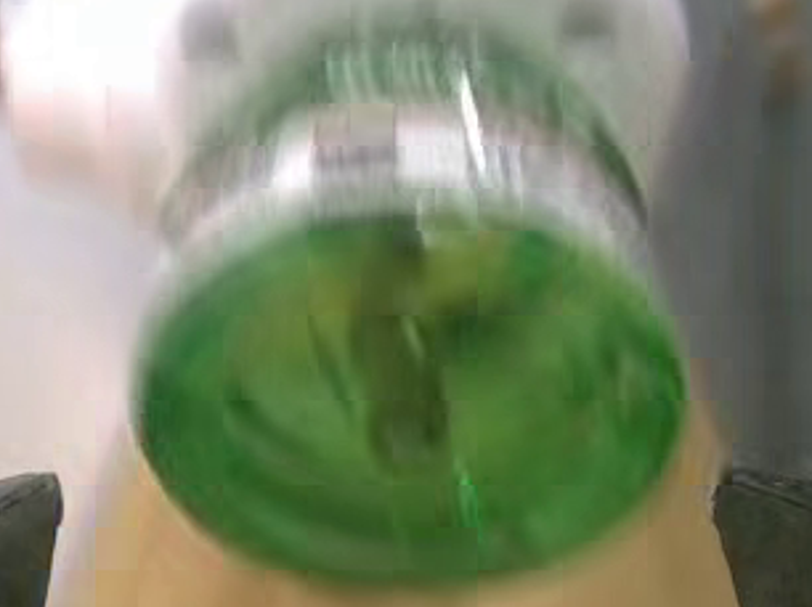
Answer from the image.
| width (the green liquid bottle near <409, 377>) | 45 millimetres. |
